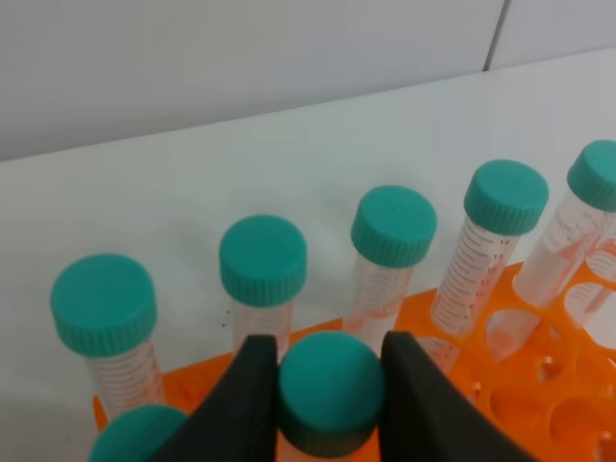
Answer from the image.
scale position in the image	scale not visible
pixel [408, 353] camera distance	102 mm
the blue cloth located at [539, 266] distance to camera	not in view
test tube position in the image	[331, 390]
